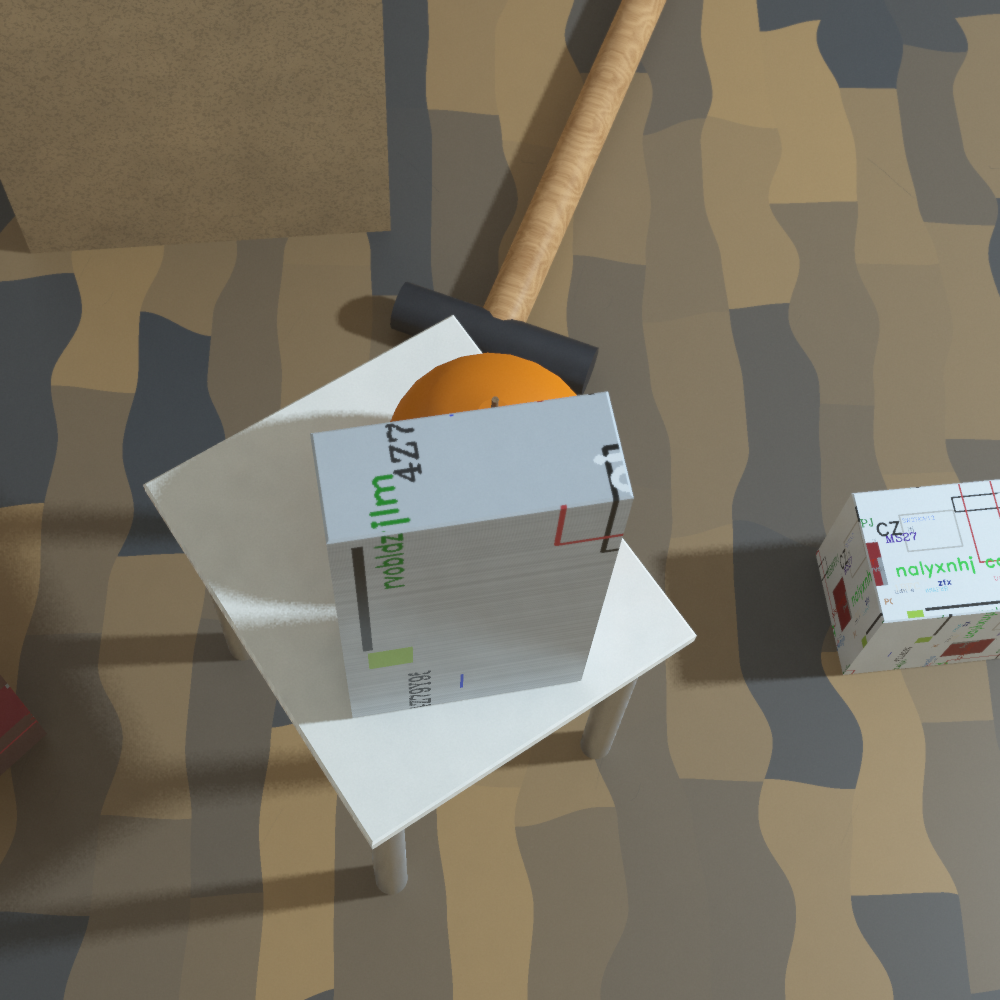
Query: Of the hammer at pixel (546, 221) and the box at pixel (471, 547), is the latter farther from the camera?
a) Yes
b) No
Result: b
Query: What distance separates the spot at pixel (333, 806) from the camera?
a) 2246 millimetres
b) 1279 millimetres
c) 415 millimetres
d) 729 millimetres
Result: d
Query: Estimate the distance between the camera and the spot at pixel (846, 910).
a) 1116 millimetres
b) 718 millimetres
Result: b
Query: Estimate how far from the lens the spot at pixel (545, 358) is.
a) 1277 millimetres
b) 810 millimetres
Result: b
Query: The hammer at pixel (546, 221) is how far from the spot at pixel (349, 215)?
a) 109 millimetres
b) 237 millimetres
Result: a
Query: Find the depth of the spot at pixel (563, 695).
a) 204 millimetres
b) 576 millimetres
c) 343 millimetres
Result: b
